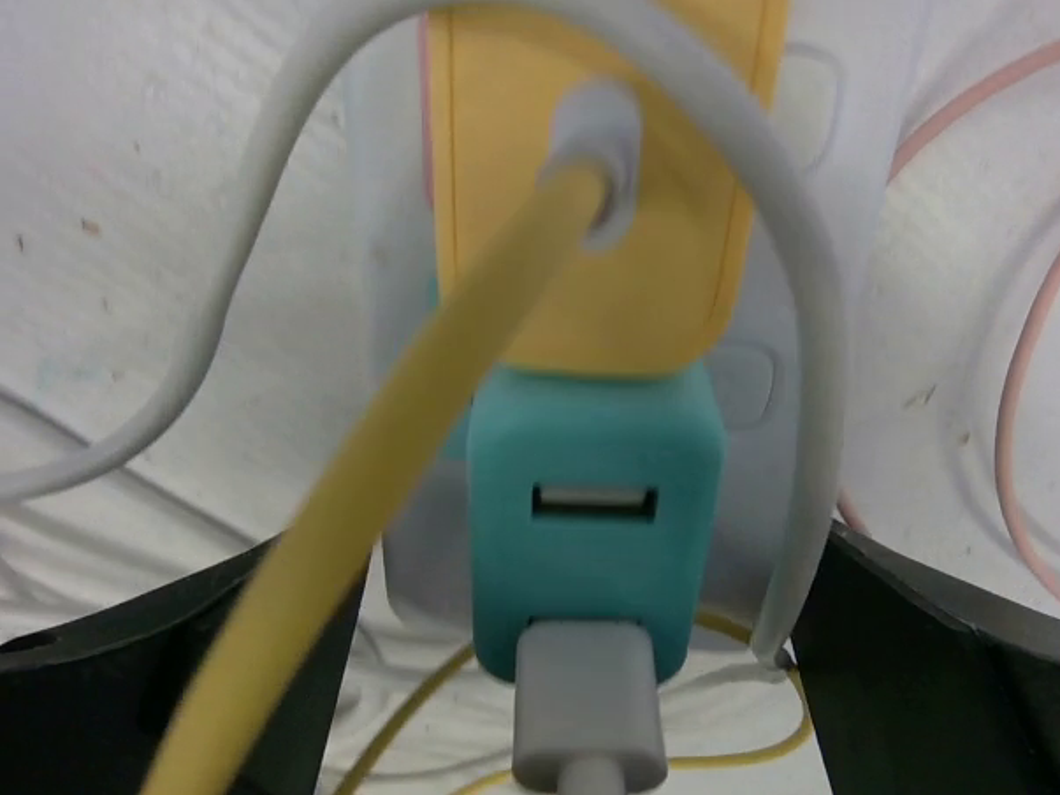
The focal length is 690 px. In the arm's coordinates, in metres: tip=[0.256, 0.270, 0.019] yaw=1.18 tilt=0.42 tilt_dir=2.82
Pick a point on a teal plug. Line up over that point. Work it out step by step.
Teal plug: pixel (591, 472)
Where the gripper would land: (572, 485)
Offset right in the picture ≈ 0.004 m
Offset up in the picture ≈ 0.040 m
Picture right, in the arm's axes = (cos(yaw), sin(yaw)) = (cos(1.18), sin(1.18)) = (0.381, 0.925)
Picture up, in the arm's axes = (-sin(yaw), cos(yaw)) = (-0.925, 0.381)
Move = offset right · picture right + offset up · picture up = 0.004 · (0.381, 0.925) + 0.040 · (-0.925, 0.381) = (-0.035, 0.019) m
Target = tip + move = (0.256, 0.270) + (-0.035, 0.019) = (0.221, 0.289) m
Length of the move = √((-0.035)² + 0.019²) = 0.040 m
Lined up before moving (within 0.02 m)? 0.040 ≥ 0.02, so no
